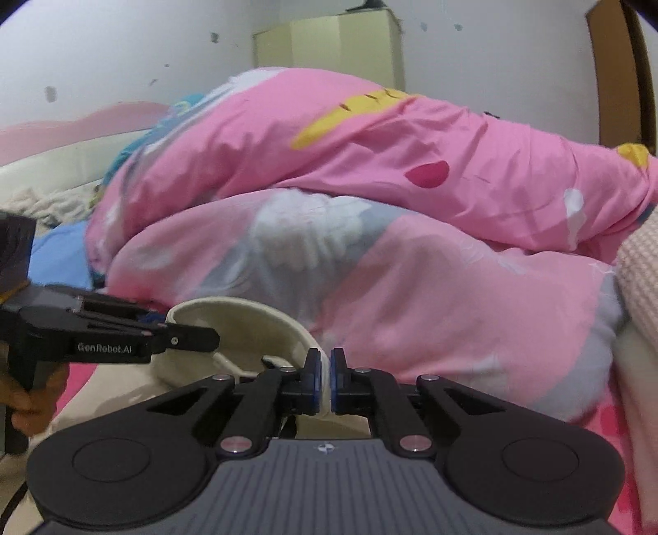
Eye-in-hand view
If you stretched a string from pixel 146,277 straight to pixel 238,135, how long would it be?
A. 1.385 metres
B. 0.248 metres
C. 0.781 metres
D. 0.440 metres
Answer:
B. 0.248 metres
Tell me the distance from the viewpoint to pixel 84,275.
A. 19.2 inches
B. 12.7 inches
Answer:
A. 19.2 inches
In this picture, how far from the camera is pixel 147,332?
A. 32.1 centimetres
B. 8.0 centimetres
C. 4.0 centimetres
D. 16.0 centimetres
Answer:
D. 16.0 centimetres
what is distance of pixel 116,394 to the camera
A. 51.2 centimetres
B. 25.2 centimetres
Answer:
B. 25.2 centimetres
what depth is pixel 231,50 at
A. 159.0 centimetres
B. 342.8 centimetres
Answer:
A. 159.0 centimetres
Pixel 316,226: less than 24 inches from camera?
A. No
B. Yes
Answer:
B. Yes
